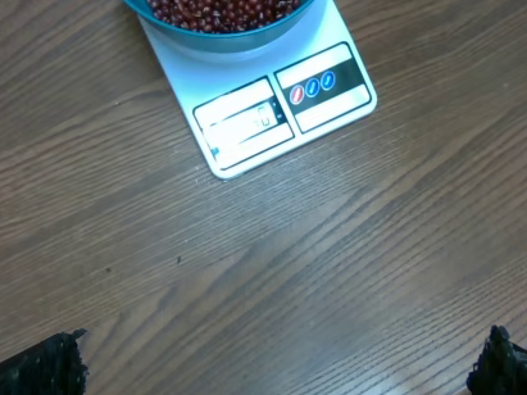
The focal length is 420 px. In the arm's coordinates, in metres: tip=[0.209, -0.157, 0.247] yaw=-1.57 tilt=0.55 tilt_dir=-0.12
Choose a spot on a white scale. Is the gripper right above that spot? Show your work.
White scale: pixel (267, 96)
Where the gripper would land: (261, 279)
Error right in the picture ≈ 0.001 m
Error up in the picture ≈ 0.149 m
Picture right, in the arm's axes = (cos(yaw), sin(yaw)) = (cos(-1.57), sin(-1.57)) = (0.001, -1.000)
Picture up, in the arm's axes = (-sin(yaw), cos(yaw)) = (1.000, 0.001)
Move = error right * picture right + error up * picture up = 0.001 * (0.001, -1.000) + 0.149 * (1.000, 0.001) = (0.149, -0.001) m
Goal = tip + move = (0.209, -0.157) + (0.149, -0.001) = (0.358, -0.158) m
Distance to move = sqrt(0.149^2 + (-0.001)^2) = 0.149 m
Lined up (within 0.02 m)? 0.149 >= 0.02, so no
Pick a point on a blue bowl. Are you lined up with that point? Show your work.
Blue bowl: pixel (241, 37)
Where the gripper would land: (261, 279)
Error right in the picture ≈ -0.018 m
Error up in the picture ≈ 0.158 m
Picture right, in the arm's axes = (cos(yaw), sin(yaw)) = (cos(-1.57), sin(-1.57)) = (0.001, -1.000)
Picture up, in the arm's axes = (-sin(yaw), cos(yaw)) = (1.000, 0.001)
Move = error right * picture right + error up * picture up = -0.018 * (0.001, -1.000) + 0.158 * (1.000, 0.001) = (0.158, 0.018) m
Goal = tip + move = (0.209, -0.157) + (0.158, 0.018) = (0.367, -0.139) m
Distance to move = sqrt(0.158^2 + 0.018^2) = 0.159 m
Lined up (within 0.02 m)? 0.159 >= 0.02, so no
